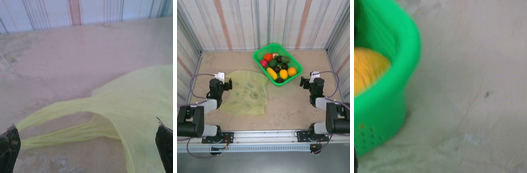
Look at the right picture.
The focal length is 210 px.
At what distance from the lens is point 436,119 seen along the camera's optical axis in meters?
0.221

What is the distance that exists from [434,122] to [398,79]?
96 millimetres

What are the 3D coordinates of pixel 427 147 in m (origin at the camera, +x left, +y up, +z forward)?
(0.012, -0.057, 0.202)

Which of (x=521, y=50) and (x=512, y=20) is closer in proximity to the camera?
(x=521, y=50)

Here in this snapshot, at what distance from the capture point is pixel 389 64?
20.3 cm

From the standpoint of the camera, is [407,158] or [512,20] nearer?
[407,158]

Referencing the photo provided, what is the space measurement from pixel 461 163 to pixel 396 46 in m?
0.114

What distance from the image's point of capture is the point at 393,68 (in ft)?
0.457

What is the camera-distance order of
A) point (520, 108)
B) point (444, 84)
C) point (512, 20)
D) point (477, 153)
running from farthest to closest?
point (512, 20), point (444, 84), point (520, 108), point (477, 153)

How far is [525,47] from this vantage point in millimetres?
270

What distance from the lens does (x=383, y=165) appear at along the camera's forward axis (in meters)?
0.198

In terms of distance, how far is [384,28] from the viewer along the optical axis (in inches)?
7.81

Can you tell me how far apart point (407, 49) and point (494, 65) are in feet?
0.462

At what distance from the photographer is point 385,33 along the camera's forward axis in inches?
7.83

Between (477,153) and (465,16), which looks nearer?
(477,153)

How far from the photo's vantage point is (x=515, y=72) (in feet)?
0.805

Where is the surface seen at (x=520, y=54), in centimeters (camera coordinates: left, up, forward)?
(-10.2, 4.1, 26.4)

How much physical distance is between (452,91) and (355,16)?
0.436 ft

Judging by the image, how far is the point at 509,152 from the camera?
186 millimetres

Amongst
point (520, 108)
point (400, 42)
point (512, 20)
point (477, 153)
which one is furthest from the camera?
point (512, 20)

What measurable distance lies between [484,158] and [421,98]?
0.315 feet

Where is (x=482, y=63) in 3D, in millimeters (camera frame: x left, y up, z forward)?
(-53, 28, 263)

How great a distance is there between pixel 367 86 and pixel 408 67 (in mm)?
51
